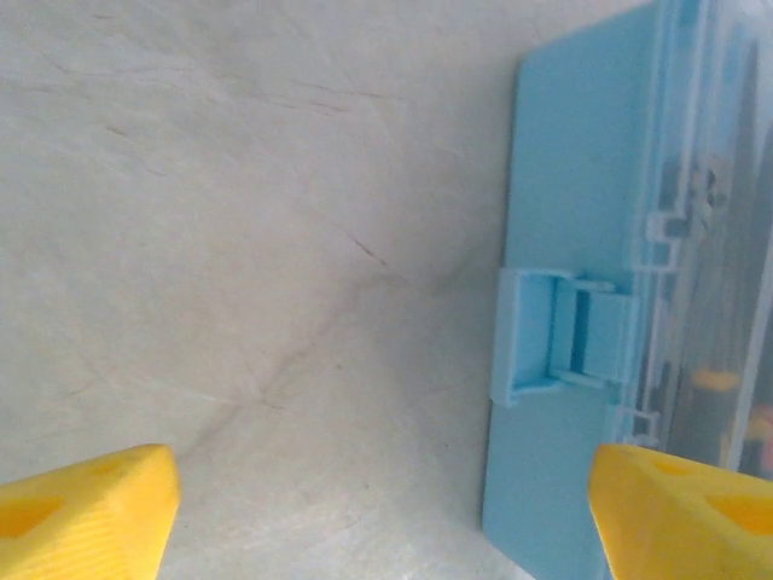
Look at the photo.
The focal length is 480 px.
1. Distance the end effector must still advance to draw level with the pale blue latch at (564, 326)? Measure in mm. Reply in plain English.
In the pointing direction, the distance still to close between the jaws and the pale blue latch at (564, 326) is 94 millimetres.
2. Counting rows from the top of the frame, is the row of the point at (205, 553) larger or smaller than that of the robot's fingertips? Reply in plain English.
The row number is larger for the point at (205, 553).
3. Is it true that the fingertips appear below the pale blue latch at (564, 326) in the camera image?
Yes.
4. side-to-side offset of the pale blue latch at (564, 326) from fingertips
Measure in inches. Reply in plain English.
The lateral offset of the pale blue latch at (564, 326) from the gripper fingertips is 3 inches right.
